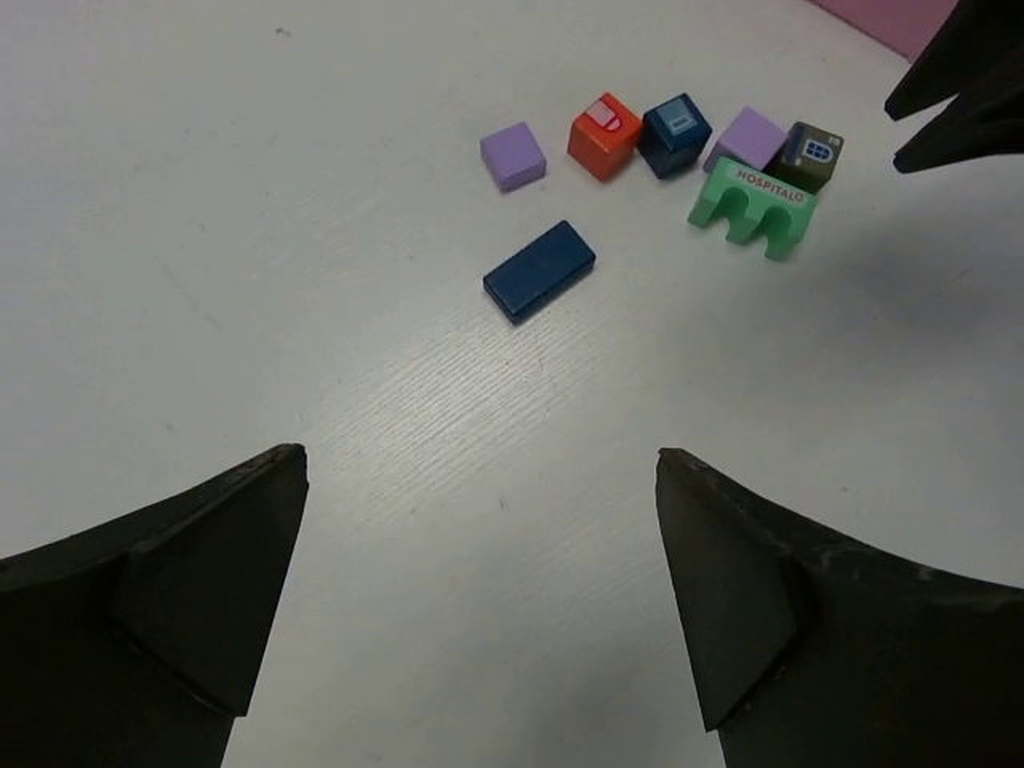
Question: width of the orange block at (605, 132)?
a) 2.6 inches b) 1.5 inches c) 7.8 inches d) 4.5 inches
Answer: b

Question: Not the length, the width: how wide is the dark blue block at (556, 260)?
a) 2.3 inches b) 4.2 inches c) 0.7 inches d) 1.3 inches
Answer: d

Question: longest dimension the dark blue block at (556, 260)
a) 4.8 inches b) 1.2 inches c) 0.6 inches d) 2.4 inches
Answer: d

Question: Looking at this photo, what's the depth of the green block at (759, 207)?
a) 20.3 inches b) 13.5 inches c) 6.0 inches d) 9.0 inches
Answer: b

